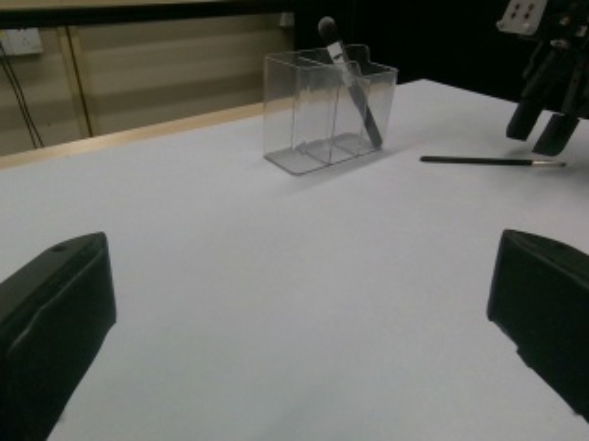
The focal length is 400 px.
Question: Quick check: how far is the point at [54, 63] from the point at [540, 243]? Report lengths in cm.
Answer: Around 149.3 cm

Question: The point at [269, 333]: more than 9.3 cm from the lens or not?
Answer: Yes

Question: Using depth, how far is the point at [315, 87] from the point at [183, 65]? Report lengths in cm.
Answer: Around 135.7 cm

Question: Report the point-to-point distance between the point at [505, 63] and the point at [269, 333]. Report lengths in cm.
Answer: Around 110.1 cm

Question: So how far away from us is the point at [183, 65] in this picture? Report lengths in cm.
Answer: Around 152.1 cm

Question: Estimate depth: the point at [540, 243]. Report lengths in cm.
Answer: Around 9.2 cm

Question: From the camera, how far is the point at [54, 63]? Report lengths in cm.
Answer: Around 121.9 cm

